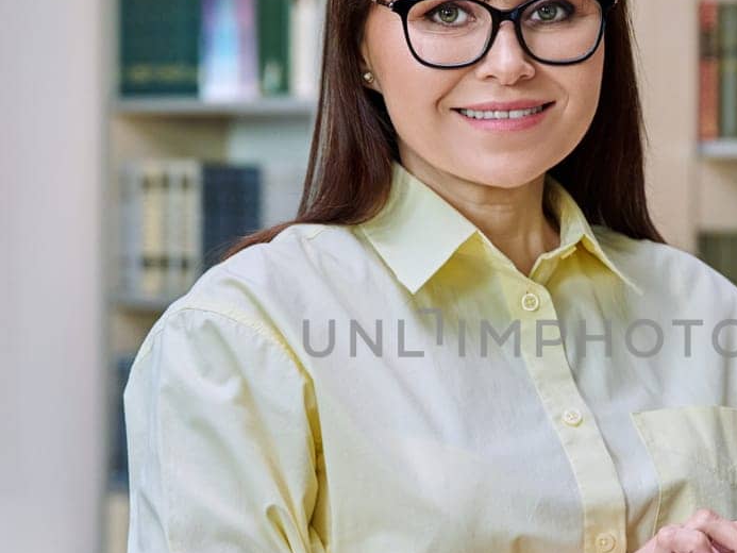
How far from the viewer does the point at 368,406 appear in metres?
1.29

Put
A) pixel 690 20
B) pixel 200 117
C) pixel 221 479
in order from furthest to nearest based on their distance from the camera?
pixel 200 117
pixel 690 20
pixel 221 479

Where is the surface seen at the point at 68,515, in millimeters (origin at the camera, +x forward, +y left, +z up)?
(3661, 588, -471)

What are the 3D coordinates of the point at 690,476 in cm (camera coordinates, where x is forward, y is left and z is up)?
(139, -25, -15)

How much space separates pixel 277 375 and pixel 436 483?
0.14 meters

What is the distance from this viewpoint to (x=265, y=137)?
13.0 feet

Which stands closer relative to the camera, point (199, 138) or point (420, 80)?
point (420, 80)

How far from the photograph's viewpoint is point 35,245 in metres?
3.62

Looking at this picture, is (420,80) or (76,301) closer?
(420,80)

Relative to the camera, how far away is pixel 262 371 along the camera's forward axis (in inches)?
49.5

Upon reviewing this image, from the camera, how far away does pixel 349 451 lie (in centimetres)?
127

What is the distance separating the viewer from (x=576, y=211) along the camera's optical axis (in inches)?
58.7

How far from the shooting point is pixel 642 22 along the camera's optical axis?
3179 mm

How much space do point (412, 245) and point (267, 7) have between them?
2.30 metres

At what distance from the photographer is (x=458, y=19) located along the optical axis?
132cm

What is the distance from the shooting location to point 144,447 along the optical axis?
1.28m

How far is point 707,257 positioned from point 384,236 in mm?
2012

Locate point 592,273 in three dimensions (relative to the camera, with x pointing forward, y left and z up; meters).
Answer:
(1.48, -0.18, 0.00)

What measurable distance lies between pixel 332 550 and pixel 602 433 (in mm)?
239

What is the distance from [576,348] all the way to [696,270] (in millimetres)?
172

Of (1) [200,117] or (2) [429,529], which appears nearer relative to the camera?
(2) [429,529]

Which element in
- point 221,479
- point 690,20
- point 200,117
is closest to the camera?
point 221,479

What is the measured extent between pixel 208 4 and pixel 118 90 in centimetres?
27
